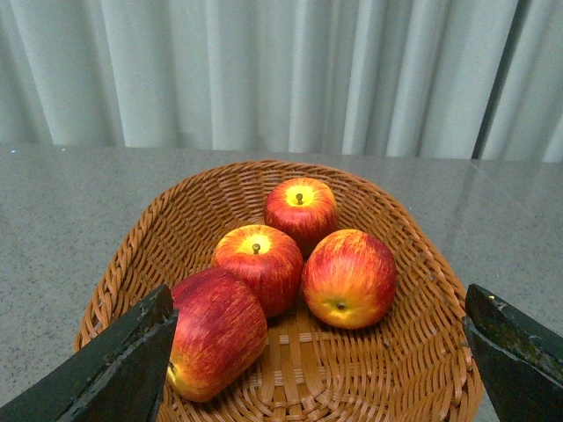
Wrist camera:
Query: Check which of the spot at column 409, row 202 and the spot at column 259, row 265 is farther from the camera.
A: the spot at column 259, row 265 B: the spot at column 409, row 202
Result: B
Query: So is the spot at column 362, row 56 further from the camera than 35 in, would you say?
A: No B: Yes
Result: A
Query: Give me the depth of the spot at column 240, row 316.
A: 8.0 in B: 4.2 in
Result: A
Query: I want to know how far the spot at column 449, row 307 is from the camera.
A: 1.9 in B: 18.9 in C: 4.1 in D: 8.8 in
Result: D
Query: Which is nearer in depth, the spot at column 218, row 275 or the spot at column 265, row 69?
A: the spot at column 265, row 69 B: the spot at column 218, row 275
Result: B
